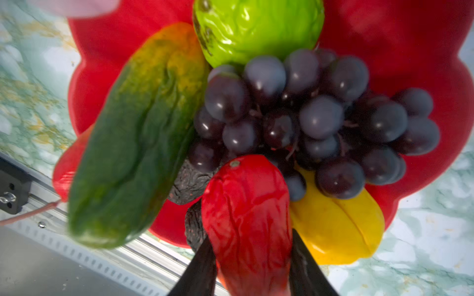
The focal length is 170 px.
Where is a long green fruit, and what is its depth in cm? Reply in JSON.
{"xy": [142, 135], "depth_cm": 7.2}
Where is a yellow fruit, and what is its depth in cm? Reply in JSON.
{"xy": [339, 227], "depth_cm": 9.6}
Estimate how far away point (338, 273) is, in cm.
22.5
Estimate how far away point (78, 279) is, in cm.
27.1
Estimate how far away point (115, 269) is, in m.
0.257
